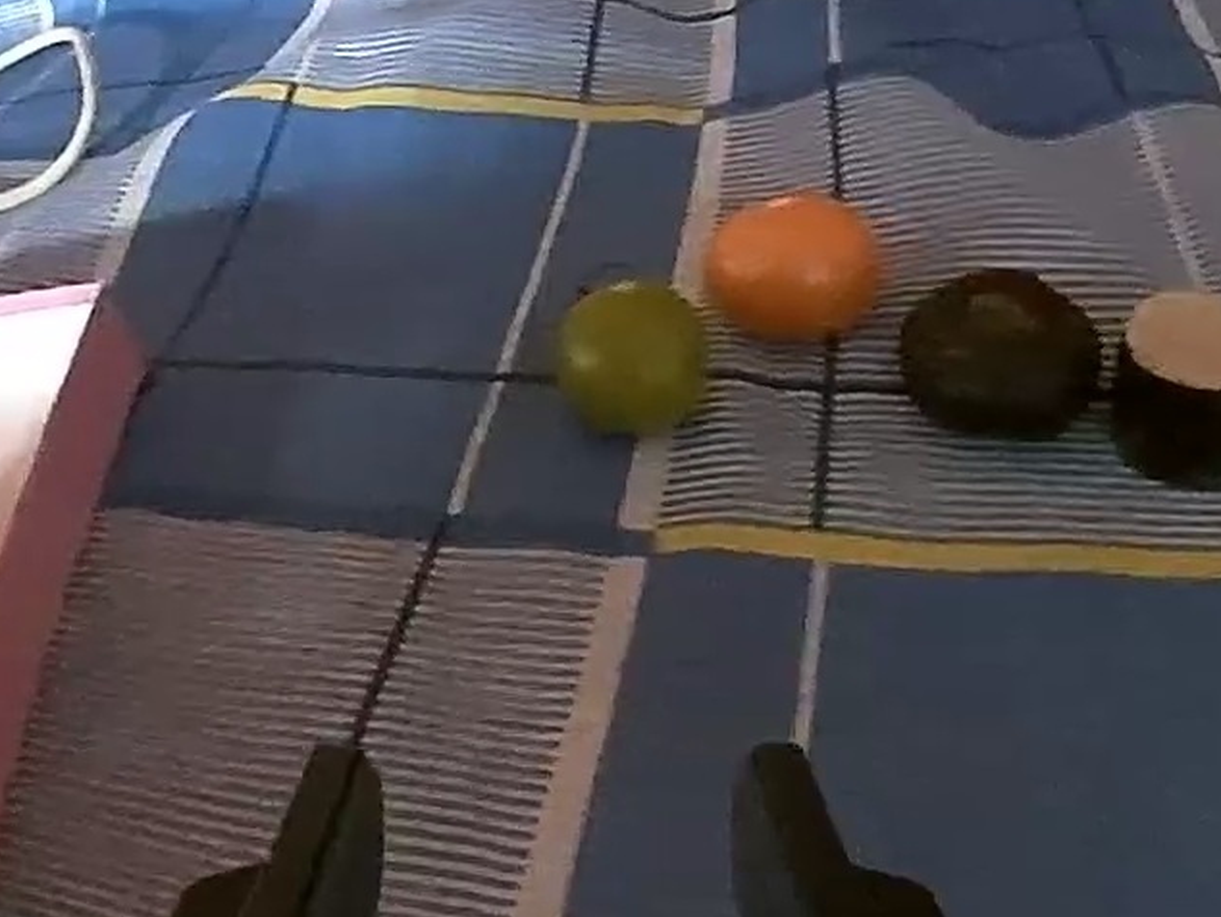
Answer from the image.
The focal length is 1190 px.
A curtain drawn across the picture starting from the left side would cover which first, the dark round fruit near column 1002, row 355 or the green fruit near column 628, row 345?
The green fruit
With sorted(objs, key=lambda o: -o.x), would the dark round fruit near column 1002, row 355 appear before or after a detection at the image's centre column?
Before
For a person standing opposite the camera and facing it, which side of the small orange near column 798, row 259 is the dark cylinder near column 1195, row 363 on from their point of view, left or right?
Left
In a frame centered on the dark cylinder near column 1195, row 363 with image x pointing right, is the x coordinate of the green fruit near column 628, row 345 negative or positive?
Negative
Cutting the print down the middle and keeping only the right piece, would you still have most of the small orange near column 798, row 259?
Yes
